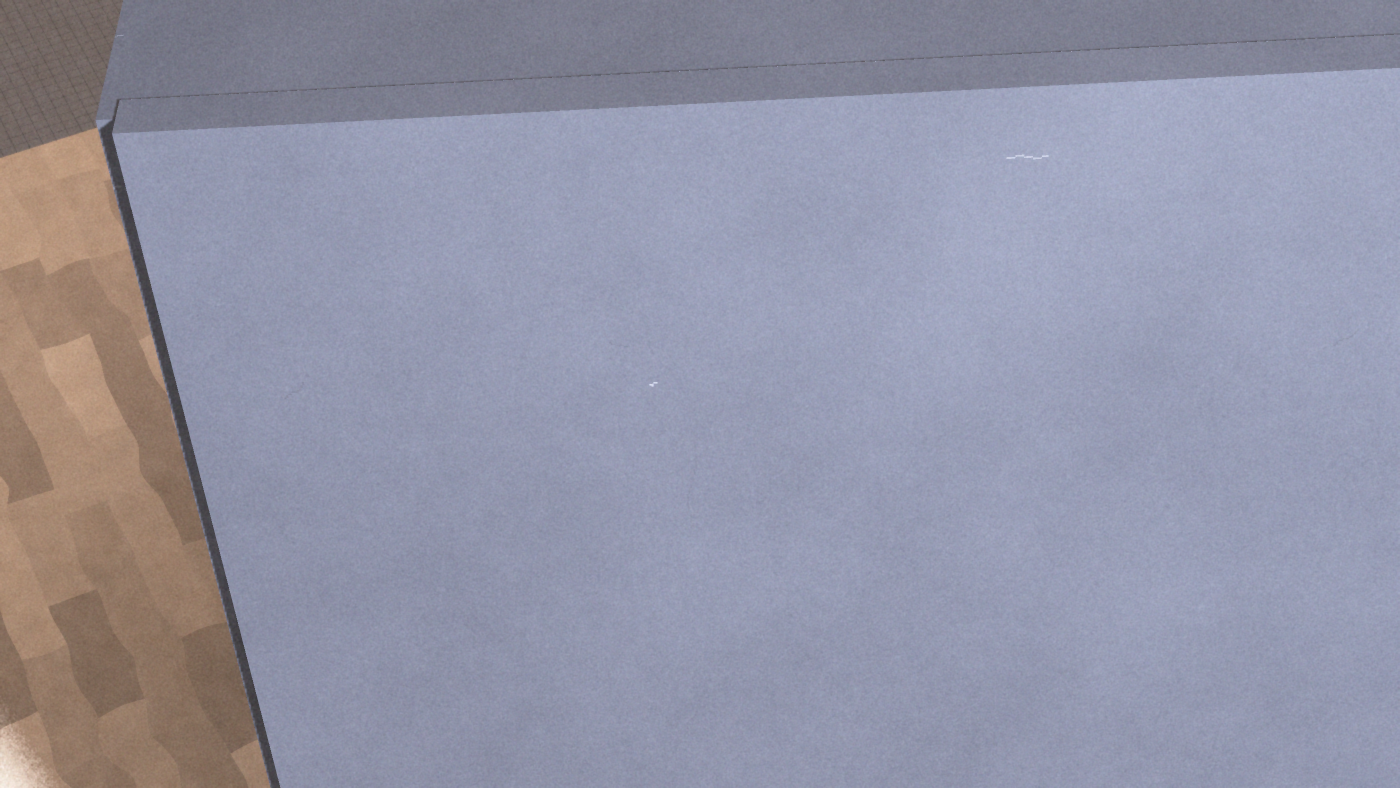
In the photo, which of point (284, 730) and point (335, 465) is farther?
point (284, 730)

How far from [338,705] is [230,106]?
15.1 cm

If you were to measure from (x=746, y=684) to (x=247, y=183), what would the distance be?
0.528 feet

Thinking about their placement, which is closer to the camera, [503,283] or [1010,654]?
[503,283]

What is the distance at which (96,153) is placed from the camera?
1.09m

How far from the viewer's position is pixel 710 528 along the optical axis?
1.557 feet

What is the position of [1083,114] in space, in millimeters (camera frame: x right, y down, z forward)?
(64, -47, 408)

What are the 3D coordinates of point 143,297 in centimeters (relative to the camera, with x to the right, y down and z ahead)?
(-9.9, -1.7, 43.4)

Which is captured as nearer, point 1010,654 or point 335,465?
point 335,465

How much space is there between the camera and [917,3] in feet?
1.39

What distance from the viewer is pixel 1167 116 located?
0.41 meters

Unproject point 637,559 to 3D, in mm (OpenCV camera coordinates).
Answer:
(-12, 32, 480)

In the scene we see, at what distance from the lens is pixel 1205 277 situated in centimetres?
43.4

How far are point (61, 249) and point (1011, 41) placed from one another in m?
0.71

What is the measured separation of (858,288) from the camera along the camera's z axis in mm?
433

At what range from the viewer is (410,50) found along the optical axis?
0.42 meters

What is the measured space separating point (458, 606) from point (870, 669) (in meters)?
0.09

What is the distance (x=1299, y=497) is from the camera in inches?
18.68

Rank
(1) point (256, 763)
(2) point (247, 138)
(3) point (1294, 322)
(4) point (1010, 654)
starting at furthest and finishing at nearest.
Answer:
1. (1) point (256, 763)
2. (4) point (1010, 654)
3. (3) point (1294, 322)
4. (2) point (247, 138)

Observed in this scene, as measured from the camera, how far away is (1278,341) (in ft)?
1.46

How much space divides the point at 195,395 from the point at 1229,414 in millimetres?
191

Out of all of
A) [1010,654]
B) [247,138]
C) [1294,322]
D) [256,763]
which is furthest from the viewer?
[256,763]
